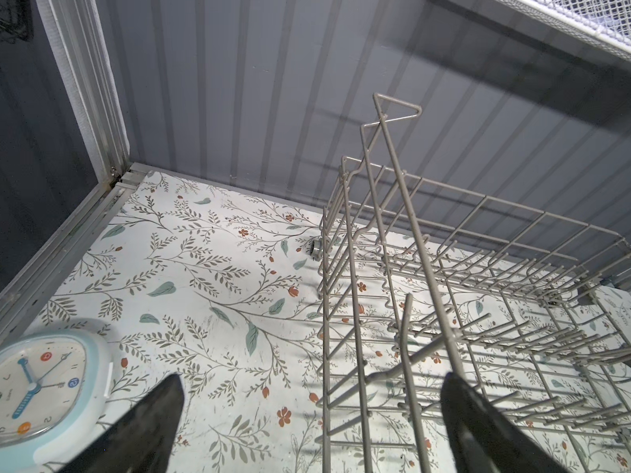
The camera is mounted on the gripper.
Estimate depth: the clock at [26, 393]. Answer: Roughly 224 mm.
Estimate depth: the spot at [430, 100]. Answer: Roughly 415 mm.
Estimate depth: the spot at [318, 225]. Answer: Roughly 502 mm.
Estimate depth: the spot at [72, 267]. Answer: Roughly 330 mm.
